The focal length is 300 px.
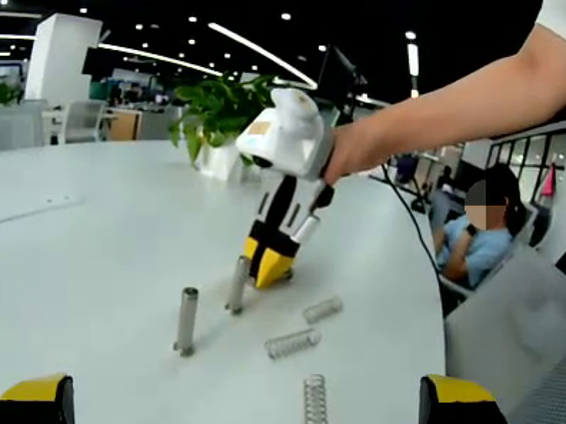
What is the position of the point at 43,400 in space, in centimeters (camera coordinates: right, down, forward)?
(-7.1, 5.6, 5.6)

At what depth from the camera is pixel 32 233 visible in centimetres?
29.5

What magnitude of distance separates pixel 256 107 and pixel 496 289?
60.6 cm

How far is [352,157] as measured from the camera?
30.1 cm

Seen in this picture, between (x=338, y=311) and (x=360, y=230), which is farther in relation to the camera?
(x=360, y=230)

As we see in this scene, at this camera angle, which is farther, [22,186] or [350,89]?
[350,89]

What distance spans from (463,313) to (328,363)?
23.3 cm

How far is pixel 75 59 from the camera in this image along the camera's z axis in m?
4.12

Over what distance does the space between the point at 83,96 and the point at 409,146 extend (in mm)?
6020

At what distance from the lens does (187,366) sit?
0.646 feet

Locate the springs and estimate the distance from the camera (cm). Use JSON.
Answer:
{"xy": [313, 404], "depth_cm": 19.3}

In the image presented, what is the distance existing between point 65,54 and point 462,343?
630.8 centimetres

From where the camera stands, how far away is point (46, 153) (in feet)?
2.28

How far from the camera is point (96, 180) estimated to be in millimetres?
552

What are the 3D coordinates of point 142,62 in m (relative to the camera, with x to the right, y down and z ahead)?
(-2.946, -3.463, 5.636)

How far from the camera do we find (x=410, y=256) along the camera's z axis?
608 millimetres

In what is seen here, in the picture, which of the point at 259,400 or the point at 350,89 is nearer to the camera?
the point at 259,400

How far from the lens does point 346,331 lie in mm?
295
